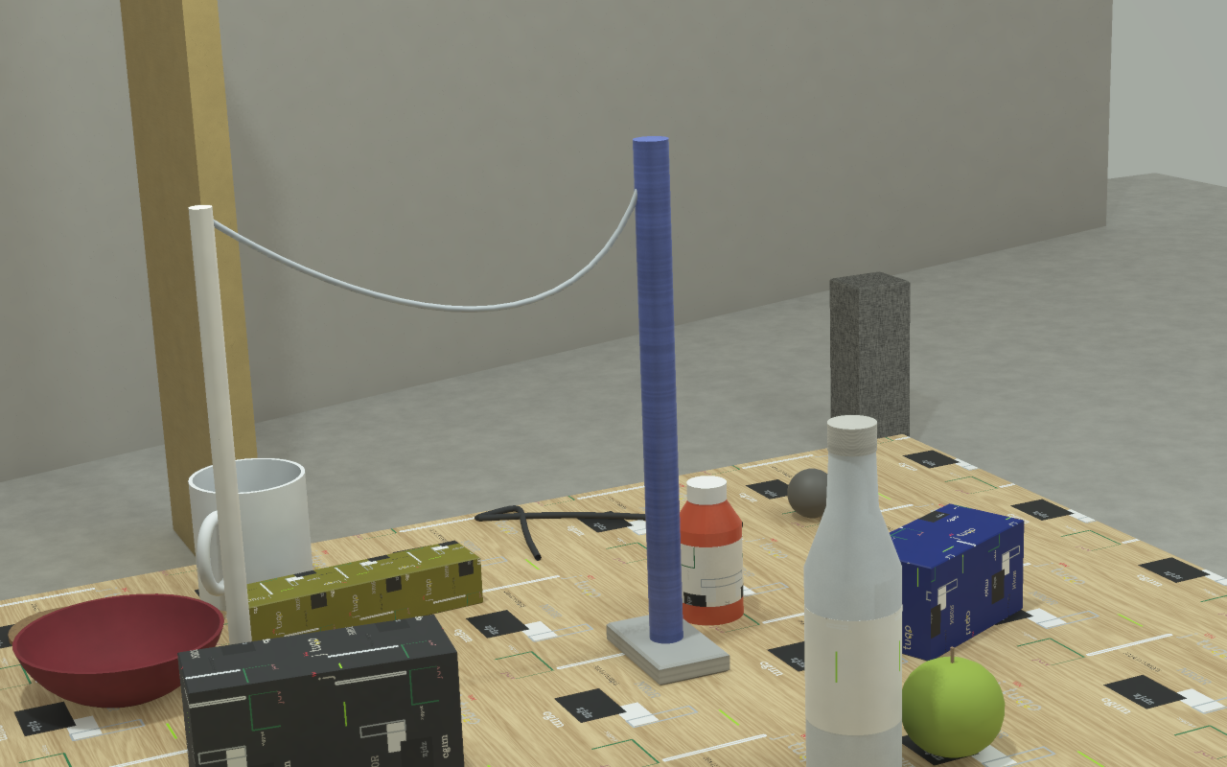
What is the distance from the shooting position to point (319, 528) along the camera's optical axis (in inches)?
153.46

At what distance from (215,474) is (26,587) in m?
2.523

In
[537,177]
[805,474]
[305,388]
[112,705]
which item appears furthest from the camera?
[537,177]

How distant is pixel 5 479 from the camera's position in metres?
4.267

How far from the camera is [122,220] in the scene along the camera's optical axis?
4.325 metres

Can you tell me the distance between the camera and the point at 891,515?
5.665ft

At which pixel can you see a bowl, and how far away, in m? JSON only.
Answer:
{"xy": [116, 647], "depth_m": 1.472}

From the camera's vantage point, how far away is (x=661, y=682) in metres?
1.398

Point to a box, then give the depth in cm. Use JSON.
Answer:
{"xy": [957, 576], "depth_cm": 143.1}

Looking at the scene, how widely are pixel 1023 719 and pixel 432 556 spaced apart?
1.582 feet

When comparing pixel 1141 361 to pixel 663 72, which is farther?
pixel 663 72

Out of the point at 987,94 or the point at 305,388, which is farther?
the point at 987,94

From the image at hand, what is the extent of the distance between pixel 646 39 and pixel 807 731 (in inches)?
159.28

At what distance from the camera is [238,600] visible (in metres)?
1.301

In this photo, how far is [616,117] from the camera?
512.7 centimetres

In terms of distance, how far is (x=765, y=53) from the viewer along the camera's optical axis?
5.406m

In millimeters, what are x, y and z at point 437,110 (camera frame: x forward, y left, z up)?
(4780, 421, 653)

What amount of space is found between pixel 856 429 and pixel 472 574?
0.463 m

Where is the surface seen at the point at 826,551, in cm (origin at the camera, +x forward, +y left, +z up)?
(120.5, -12.9, -10.1)
